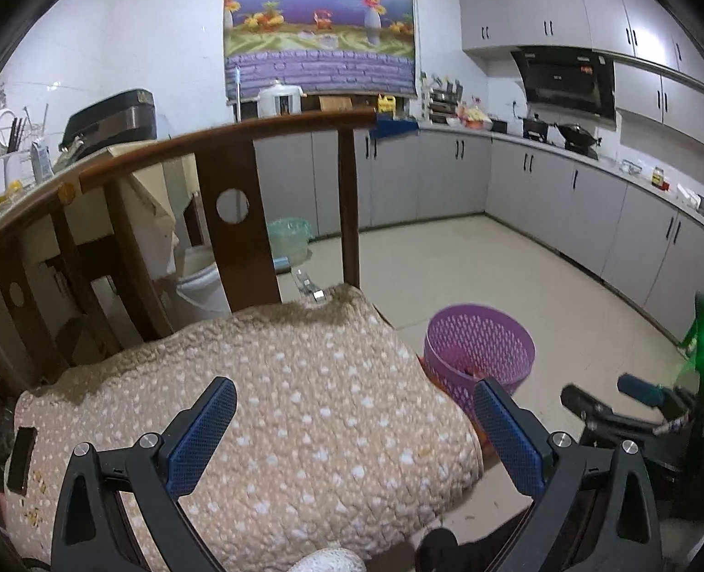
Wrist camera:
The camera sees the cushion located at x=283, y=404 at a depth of 33.6 cm.
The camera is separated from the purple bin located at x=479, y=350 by 55.8 cm.
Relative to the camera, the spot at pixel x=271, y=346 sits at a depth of 44.1 cm.
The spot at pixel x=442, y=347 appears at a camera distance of 56.0 cm.
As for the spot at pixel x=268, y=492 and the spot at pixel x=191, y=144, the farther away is the spot at pixel x=191, y=144.
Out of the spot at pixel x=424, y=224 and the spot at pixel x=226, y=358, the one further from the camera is the spot at pixel x=424, y=224.
